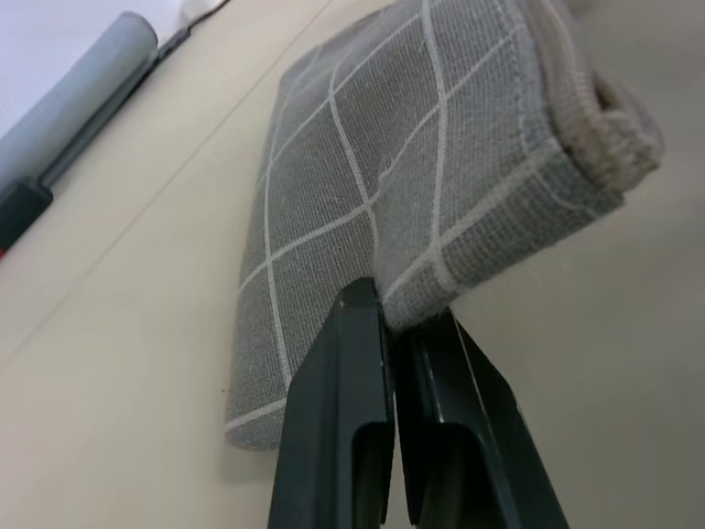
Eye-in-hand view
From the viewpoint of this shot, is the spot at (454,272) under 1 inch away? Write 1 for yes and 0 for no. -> 0
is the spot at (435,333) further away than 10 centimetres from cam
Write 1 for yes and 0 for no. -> 0
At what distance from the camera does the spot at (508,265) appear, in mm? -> 62 millimetres.
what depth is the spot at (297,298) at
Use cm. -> 11.7 centimetres.
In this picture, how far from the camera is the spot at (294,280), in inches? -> 4.7 inches.
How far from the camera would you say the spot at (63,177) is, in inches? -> 18.3 inches.
